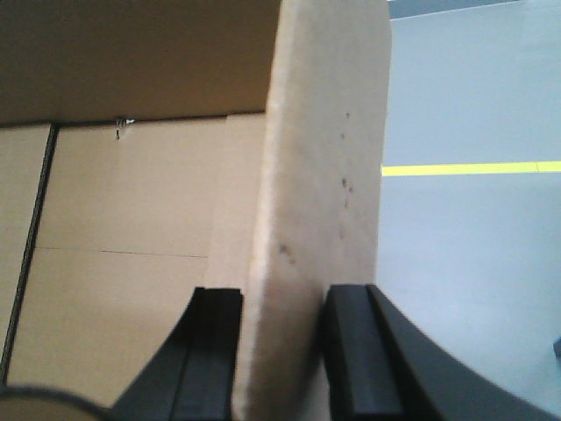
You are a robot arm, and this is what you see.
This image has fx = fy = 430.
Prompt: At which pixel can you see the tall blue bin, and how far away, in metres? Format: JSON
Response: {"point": null, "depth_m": null}

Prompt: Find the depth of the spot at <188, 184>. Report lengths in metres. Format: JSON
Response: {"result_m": 0.362}

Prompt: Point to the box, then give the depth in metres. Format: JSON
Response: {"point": [132, 254], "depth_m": 0.363}

